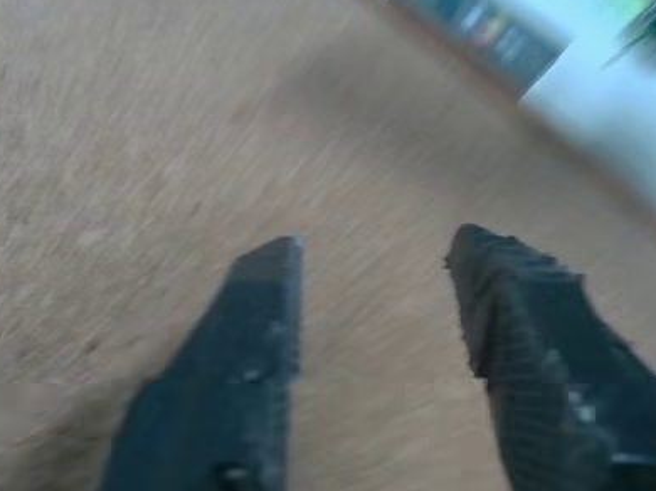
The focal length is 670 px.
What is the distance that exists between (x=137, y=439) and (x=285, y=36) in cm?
24.8

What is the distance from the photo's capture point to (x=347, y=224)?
0.214 m

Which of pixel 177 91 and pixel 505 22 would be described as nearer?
pixel 177 91

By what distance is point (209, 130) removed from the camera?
215 mm

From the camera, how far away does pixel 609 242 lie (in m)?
0.286

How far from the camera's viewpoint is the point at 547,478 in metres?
0.070

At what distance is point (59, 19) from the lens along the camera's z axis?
220mm

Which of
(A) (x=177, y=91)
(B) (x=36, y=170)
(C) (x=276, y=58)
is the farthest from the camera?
(C) (x=276, y=58)

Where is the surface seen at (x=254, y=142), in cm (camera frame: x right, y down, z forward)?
(-2.5, -3.5, 22.2)

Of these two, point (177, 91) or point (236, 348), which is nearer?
point (236, 348)

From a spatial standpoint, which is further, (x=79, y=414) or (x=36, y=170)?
(x=36, y=170)

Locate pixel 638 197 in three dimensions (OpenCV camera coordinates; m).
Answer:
(0.158, -0.025, 0.336)

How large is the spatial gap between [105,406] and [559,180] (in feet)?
0.777

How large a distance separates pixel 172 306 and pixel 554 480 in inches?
4.42

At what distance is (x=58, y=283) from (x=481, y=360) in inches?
4.10

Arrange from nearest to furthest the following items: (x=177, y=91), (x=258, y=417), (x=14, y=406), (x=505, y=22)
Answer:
(x=258, y=417) < (x=14, y=406) < (x=177, y=91) < (x=505, y=22)

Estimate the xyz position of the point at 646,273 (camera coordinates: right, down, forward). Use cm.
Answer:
(13.5, 1.2, 28.2)

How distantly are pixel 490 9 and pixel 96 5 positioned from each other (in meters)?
0.311

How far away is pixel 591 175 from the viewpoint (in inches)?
12.88

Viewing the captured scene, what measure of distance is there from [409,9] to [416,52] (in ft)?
0.199

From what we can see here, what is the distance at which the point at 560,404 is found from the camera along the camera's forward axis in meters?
0.066

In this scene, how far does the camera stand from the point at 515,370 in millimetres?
77

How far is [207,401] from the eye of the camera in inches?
2.57
